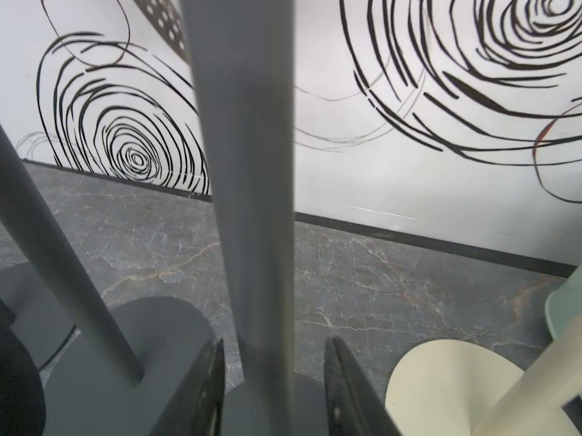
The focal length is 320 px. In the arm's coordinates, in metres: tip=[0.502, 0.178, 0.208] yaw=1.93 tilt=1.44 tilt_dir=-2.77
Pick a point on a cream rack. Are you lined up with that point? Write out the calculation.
Cream rack: pixel (445, 377)
Where the gripper would land if lowered straight down: below the image
Offset right in the image ≈ 0.132 m
Offset up in the image ≈ 0.081 m
Image right, in the arm's axes = (cos(yaw), sin(yaw)) = (cos(1.93), sin(1.93)) = (-0.352, 0.936)
Image up, in the arm's axes = (-sin(yaw), cos(yaw)) = (-0.936, -0.352)
Move = offset right × image right + offset up × image up = 0.132 × (-0.352, 0.936) + 0.081 × (-0.936, -0.352) = (-0.122, 0.095) m
Goal = tip + move = (0.502, 0.178) + (-0.122, 0.095) = (0.380, 0.273) m
Distance to move = √((-0.122)² + 0.095²) = 0.155 m
Lined up (within 0.02 m)? 0.155 ≥ 0.02, so no
